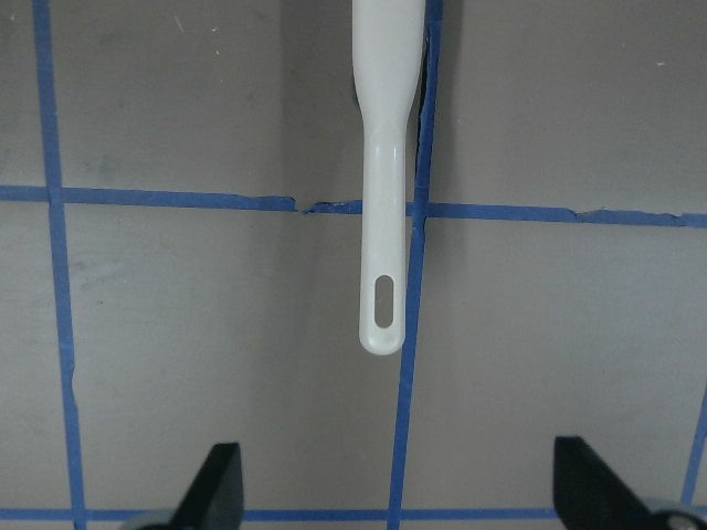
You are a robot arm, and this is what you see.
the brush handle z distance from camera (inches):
10.6
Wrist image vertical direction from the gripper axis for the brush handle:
up
